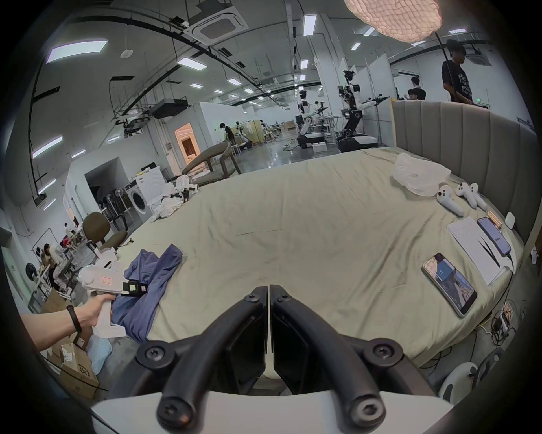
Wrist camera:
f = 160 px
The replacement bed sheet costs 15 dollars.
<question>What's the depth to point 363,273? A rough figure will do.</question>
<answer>27 cm</answer>
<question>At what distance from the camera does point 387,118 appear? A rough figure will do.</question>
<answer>210 cm</answer>
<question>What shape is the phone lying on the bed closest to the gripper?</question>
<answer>It is a rectangle with rounded corners.</answer>
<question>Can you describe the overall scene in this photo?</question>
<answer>A black gripper points toward a bed with a pale green sheet in a large indoor workspace with ceiling lights. A bluish-purple cloth lies on the left side of the bed, with a hand and forearm nearby, while phones, paper and game controllers are on the right. Robotic equipment, furniture and a few people can be seen in the background.</answer>
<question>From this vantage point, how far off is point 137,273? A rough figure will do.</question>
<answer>45 cm</answer>
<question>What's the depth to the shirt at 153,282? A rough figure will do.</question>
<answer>38 cm</answer>
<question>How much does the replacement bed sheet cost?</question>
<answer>15 dollars</answer>
